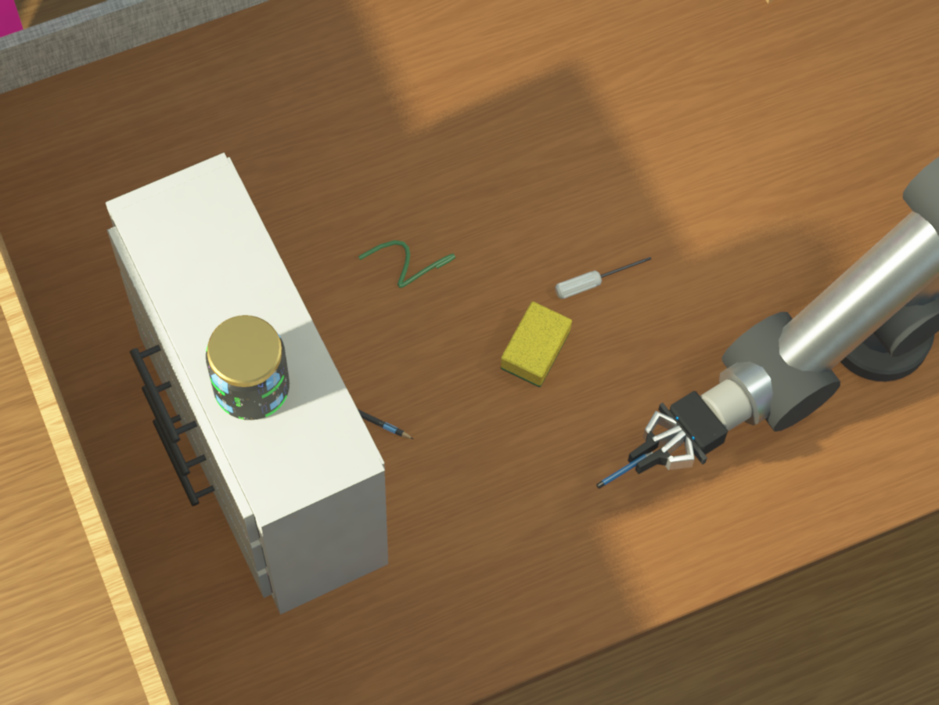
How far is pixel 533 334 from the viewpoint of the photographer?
9.282ft

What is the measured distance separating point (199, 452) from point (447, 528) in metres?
0.34

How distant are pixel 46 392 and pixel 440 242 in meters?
0.76

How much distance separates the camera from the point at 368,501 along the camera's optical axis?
2.47 metres

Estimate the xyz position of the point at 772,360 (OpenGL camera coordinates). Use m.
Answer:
(0.391, -0.011, -2.710)

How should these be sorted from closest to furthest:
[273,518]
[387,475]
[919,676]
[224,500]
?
[273,518]
[224,500]
[387,475]
[919,676]

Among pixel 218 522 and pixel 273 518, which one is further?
pixel 218 522

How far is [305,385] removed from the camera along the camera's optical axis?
7.996 ft

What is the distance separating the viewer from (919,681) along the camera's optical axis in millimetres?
3523

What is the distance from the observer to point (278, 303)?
2475mm

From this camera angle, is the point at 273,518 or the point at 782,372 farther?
the point at 782,372

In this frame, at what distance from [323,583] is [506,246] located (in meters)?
0.56

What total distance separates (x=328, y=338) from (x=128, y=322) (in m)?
0.27

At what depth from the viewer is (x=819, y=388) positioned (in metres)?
2.69

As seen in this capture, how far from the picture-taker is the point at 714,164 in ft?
9.78

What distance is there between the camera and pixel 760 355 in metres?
2.72

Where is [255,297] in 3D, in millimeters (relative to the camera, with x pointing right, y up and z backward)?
(-253, 65, -2478)
